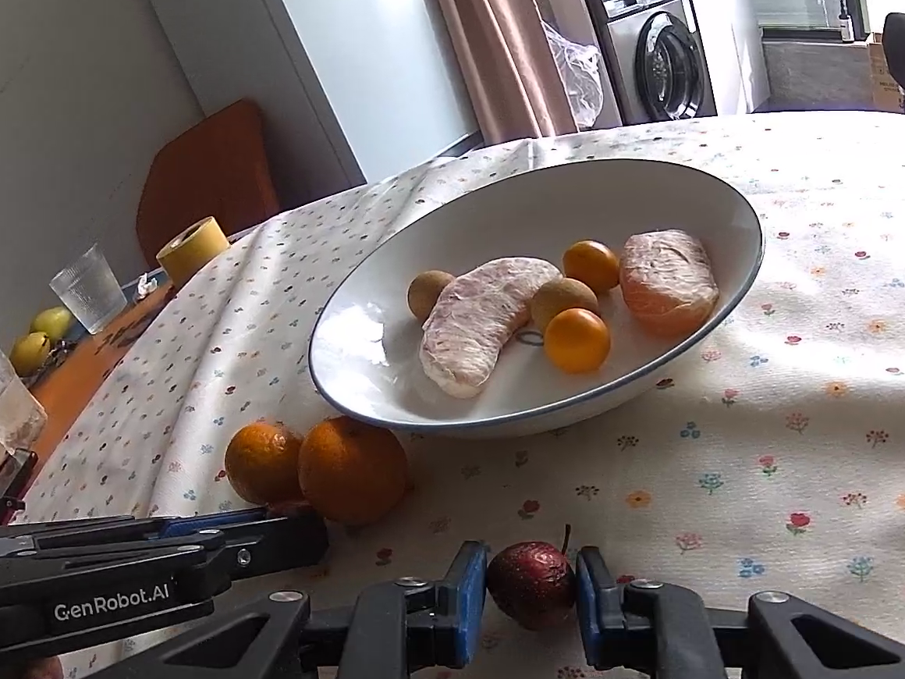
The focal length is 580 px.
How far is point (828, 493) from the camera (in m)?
0.167
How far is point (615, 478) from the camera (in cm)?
19.8
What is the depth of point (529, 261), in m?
0.280
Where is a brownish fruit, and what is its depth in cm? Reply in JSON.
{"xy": [429, 284], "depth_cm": 28.4}
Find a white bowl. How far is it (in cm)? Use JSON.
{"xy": [363, 344], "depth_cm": 27.3}
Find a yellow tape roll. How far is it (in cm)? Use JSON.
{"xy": [182, 256], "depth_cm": 52.7}
